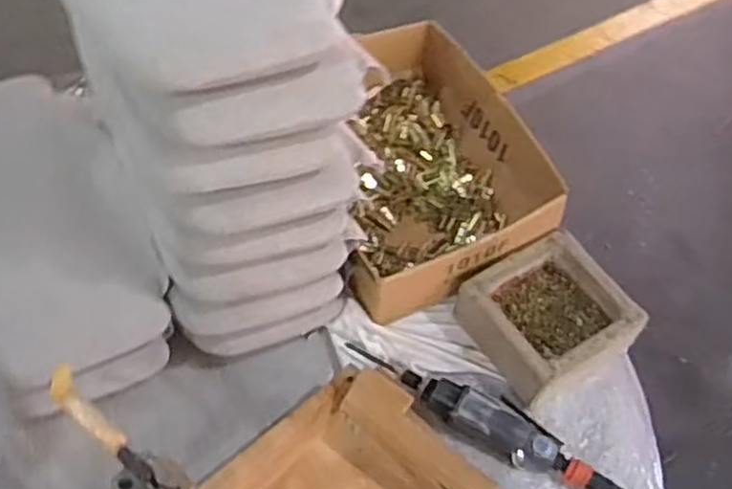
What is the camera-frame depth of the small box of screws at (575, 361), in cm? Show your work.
Edges: (488, 359), (606, 272)
Actual size across the line of sight ≈ 17.6 cm
Size in pixels = sqrt((606 - 488)^2 + (359 - 272)^2) = 147 px
Focal length ≈ 750 px
Depth = focal length * actual size / size in pixels = 750 * 17.6 / 147 = 89.8 cm
